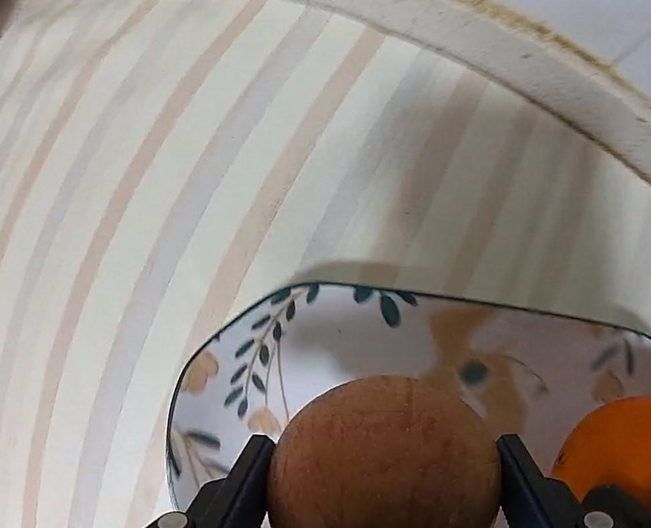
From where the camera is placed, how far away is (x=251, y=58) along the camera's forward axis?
0.213 meters

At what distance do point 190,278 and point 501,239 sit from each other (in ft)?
0.513

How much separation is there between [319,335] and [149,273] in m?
0.094

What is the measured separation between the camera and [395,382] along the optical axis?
9.8 centimetres

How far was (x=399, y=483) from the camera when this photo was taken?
0.076 metres

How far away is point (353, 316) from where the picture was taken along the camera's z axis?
0.553ft

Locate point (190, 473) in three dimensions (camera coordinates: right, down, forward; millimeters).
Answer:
(-63, 89, 157)

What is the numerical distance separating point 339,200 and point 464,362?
0.098m

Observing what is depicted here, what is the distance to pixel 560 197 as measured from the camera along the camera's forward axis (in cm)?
19.7

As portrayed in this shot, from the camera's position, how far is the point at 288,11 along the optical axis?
0.218 metres

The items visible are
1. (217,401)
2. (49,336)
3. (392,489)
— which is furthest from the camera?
(49,336)

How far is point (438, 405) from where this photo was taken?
0.298 ft

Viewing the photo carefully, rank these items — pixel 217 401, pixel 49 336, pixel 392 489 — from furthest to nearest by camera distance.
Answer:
pixel 49 336
pixel 217 401
pixel 392 489

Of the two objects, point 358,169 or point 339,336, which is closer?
point 339,336

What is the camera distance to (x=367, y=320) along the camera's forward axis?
170 millimetres

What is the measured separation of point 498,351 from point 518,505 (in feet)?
0.340

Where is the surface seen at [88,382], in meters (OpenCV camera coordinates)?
(-0.130, 0.057, 0.187)

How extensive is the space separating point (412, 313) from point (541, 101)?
0.153 meters

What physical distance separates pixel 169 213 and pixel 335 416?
0.151 metres

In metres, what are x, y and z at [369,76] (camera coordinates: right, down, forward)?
(0.021, -0.105, 0.210)

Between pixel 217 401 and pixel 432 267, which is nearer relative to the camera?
pixel 217 401

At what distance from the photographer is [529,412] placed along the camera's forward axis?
0.172 m
